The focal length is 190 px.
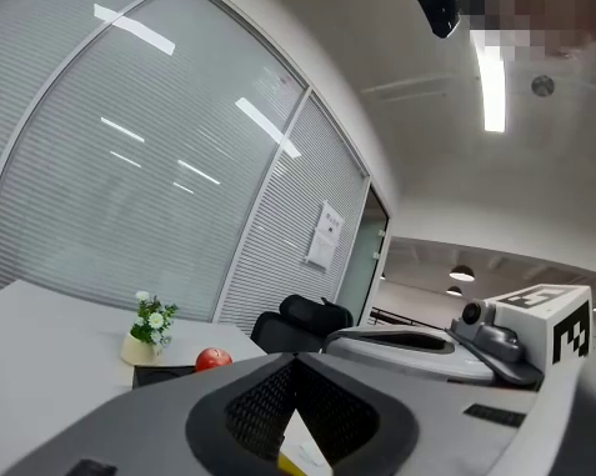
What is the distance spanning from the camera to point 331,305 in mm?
1227

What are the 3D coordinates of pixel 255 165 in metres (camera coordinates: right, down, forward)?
(-0.233, -0.406, 1.013)

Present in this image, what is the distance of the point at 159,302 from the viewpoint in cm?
43.6

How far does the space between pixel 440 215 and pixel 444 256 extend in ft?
7.976

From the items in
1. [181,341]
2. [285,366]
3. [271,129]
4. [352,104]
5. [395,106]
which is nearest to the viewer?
[285,366]

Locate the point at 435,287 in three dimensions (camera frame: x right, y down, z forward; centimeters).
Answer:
(344.0, 117.7, 399.6)

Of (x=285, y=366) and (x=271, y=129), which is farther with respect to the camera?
(x=271, y=129)

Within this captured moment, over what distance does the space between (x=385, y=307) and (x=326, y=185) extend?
470.6cm

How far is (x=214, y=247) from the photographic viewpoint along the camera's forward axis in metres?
0.887

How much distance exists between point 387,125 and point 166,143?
2.601 meters

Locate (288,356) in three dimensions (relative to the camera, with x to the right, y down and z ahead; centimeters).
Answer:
(-0.6, 6.8, 9.6)

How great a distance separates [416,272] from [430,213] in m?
2.697

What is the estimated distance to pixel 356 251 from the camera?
8.866 feet

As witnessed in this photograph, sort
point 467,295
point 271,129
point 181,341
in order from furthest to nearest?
point 467,295 > point 271,129 > point 181,341

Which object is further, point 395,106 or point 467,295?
point 467,295

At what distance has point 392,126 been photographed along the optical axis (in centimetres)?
229.2

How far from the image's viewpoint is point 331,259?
1620mm

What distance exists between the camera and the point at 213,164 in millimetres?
844

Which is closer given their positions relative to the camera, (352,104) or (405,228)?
(352,104)

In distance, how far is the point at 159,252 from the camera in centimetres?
70.1

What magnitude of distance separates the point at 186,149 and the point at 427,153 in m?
3.202

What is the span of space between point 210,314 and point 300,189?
961mm

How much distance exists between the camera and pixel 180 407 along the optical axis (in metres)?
0.041
